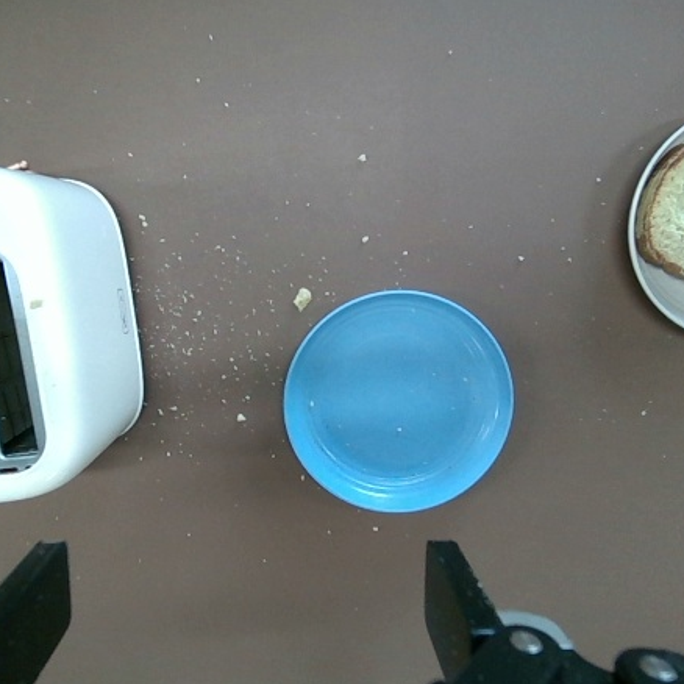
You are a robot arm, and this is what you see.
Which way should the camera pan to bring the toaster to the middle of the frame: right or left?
Left
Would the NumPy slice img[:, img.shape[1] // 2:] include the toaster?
No
